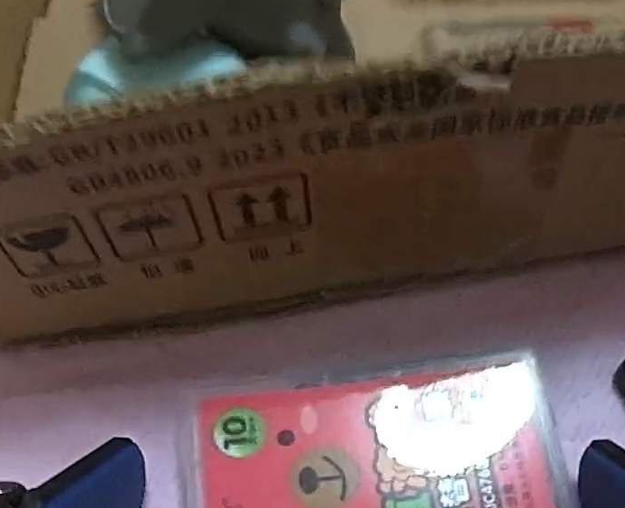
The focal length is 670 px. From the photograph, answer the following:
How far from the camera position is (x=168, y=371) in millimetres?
166

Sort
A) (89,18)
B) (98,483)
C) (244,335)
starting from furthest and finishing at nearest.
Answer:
(89,18) > (244,335) > (98,483)

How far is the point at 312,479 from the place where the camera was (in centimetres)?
14.0

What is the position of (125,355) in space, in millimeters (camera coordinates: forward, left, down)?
(169, 49, 26)

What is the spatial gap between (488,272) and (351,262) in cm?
4.2

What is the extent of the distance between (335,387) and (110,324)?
0.06 metres

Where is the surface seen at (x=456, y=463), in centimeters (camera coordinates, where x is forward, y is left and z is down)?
(14.1, -3.1, 4.6)

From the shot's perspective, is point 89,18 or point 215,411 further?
point 89,18

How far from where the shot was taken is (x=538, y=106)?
4.83 inches

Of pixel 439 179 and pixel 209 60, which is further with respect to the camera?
pixel 209 60

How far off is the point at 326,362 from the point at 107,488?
0.07m

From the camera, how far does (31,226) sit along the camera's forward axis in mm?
130

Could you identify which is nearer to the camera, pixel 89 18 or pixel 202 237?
pixel 202 237

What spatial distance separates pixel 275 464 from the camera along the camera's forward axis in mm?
142

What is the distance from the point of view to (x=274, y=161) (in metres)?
0.13

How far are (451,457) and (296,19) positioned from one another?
119 millimetres

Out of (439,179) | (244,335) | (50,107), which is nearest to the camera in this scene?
(439,179)

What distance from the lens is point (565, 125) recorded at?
12.8 cm

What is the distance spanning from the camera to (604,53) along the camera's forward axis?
4.43 inches

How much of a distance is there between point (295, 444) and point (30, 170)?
0.08 meters

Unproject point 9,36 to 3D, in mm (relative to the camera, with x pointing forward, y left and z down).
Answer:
(203, 103, -74)

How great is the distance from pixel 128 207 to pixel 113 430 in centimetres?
6.0

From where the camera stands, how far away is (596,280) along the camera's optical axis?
0.17 metres
